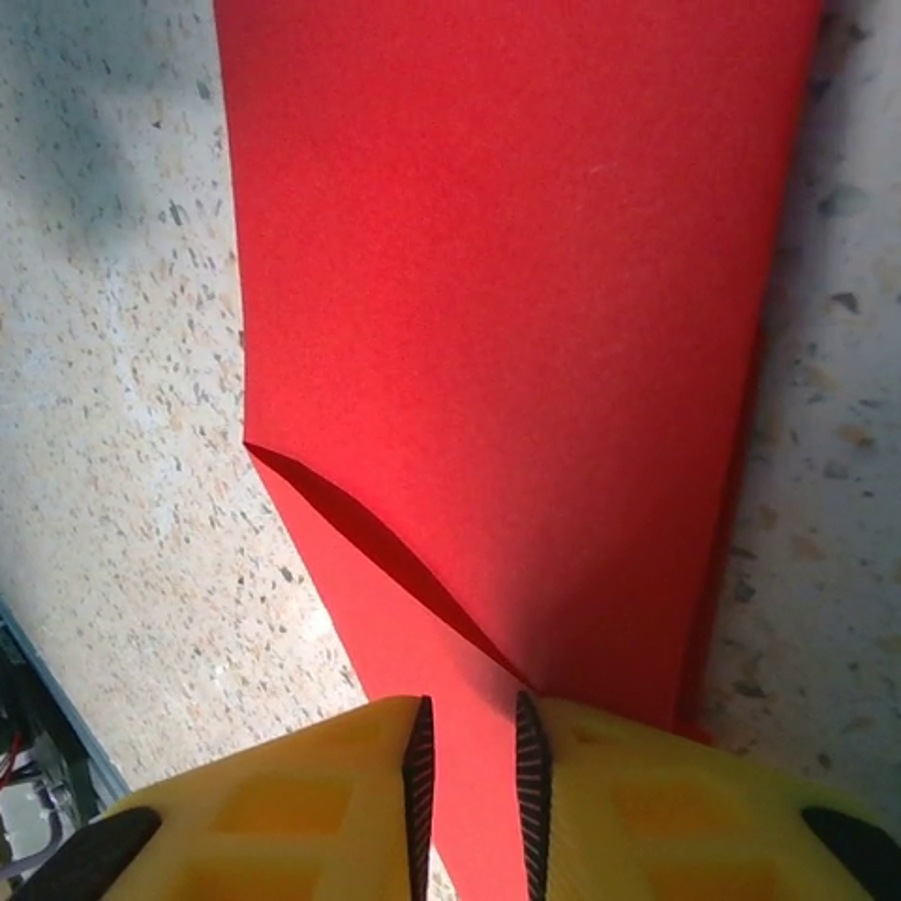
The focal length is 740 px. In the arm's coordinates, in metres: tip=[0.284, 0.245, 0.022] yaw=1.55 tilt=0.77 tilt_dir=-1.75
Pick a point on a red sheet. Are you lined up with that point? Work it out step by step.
Red sheet: at (509, 201)
Going straight down, the gripper lands at: (531, 690)
Offset right in the picture ≈ -0.004 m
Offset up in the picture ≈ 0.063 m
Picture right, in the arm's axes = (cos(yaw), sin(yaw)) = (cos(1.55), sin(1.55)) = (0.021, 1.000)
Picture up, in the arm's axes = (-sin(yaw), cos(yaw)) = (-1.000, 0.021)
Move = offset right × picture right + offset up × picture up = -0.004 × (0.021, 1.000) + 0.063 × (-1.000, 0.021) = (-0.063, -0.003) m
Goal = tip + move = (0.284, 0.245) + (-0.063, -0.003) = (0.221, 0.242) m
Distance to move = √((-0.063)² + (-0.003)²) = 0.063 m
Lined up (within 0.02 m)? 0.063 ≥ 0.02, so no
